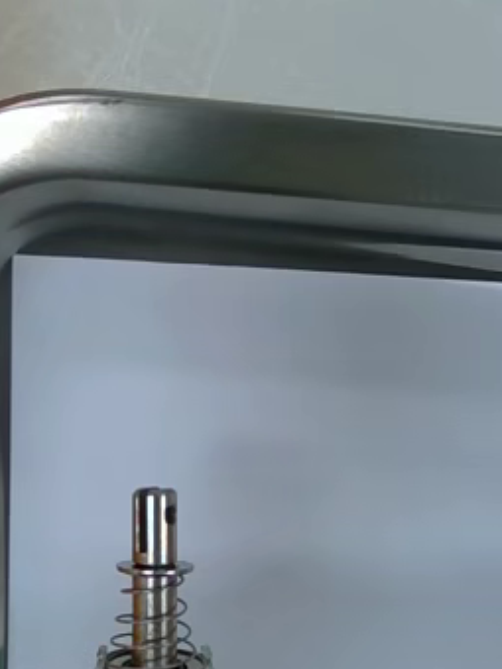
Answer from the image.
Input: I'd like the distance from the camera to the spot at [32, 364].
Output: Estimated at 138 mm.
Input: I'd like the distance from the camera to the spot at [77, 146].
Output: Estimated at 106 mm.
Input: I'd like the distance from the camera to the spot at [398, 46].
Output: Estimated at 141 mm.
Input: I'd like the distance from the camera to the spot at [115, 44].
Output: Estimated at 132 mm.
